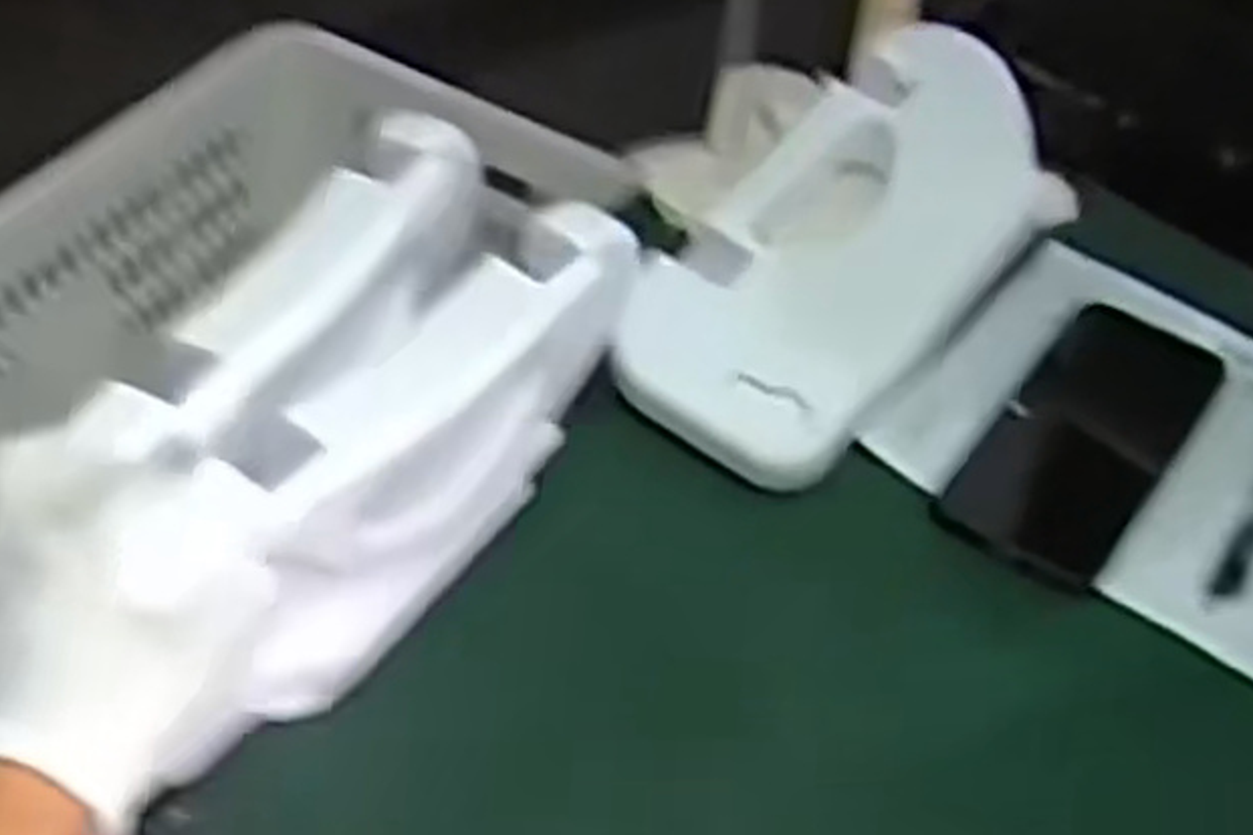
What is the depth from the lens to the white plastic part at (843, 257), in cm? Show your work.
Edge pixels: (1013, 75), (669, 433)
Real span across the view ≈ 23.6 cm
Span in pixels = sqrt((1013 - 669)^2 + (433 - 75)^2) = 496 px
Focal length ≈ 1560 px
Distance from the camera = focal length * real span / span in pixels = 1560 * 23.6 / 496 = 74.2 cm
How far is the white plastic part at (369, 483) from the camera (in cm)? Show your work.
Edge pixels: (616, 315), (157, 778)
Real span across the view ≈ 24.8 cm
Span in pixels = sqrt((616 - 157)^2 + (778 - 315)^2) = 652 px
Distance from the camera = focal length * real span / span in pixels = 1560 * 24.8 / 652 = 59.3 cm
